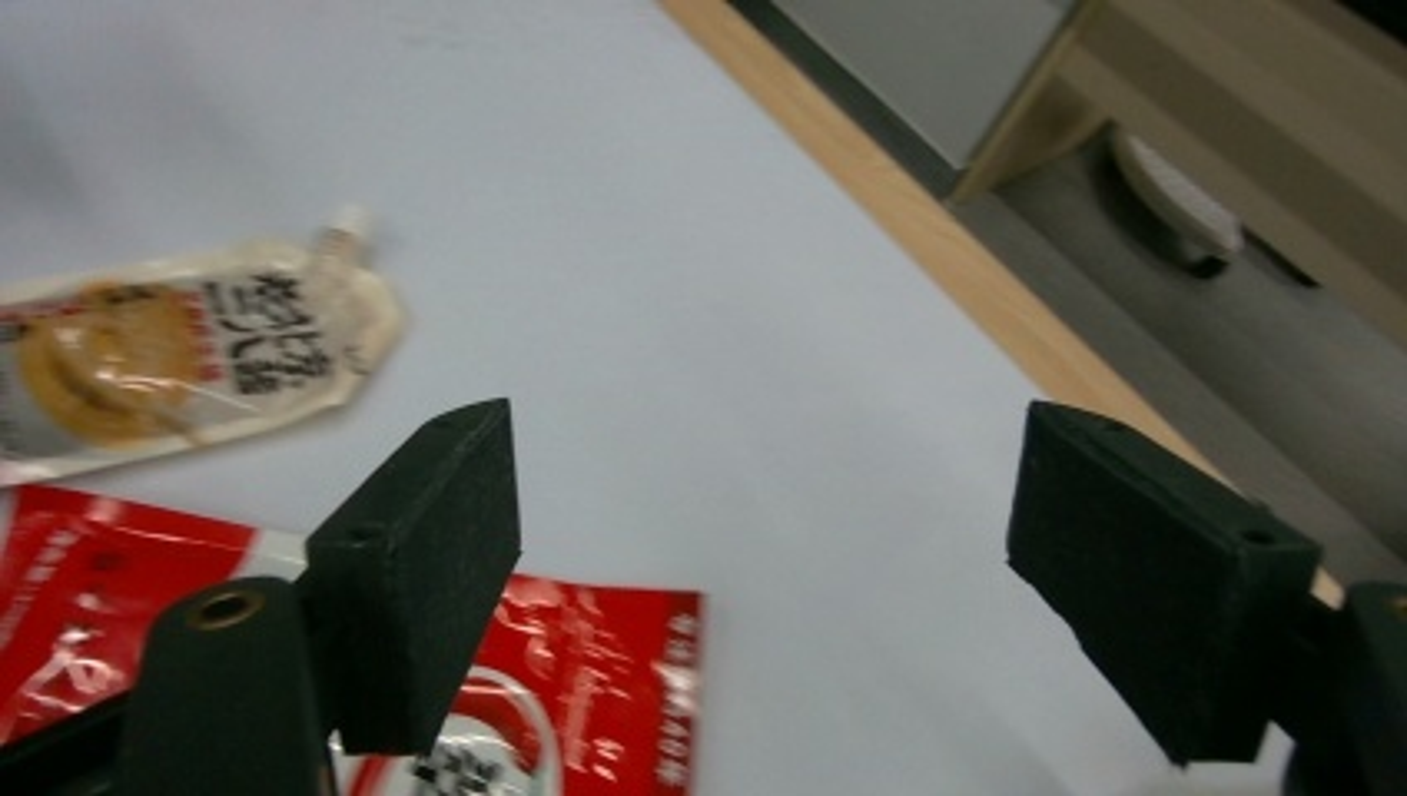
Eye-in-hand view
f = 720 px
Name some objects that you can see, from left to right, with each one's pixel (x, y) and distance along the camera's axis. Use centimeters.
1. clear spouted pouch: [157, 356], 26.0 cm
2. red plastic packet: [572, 691], 24.7 cm

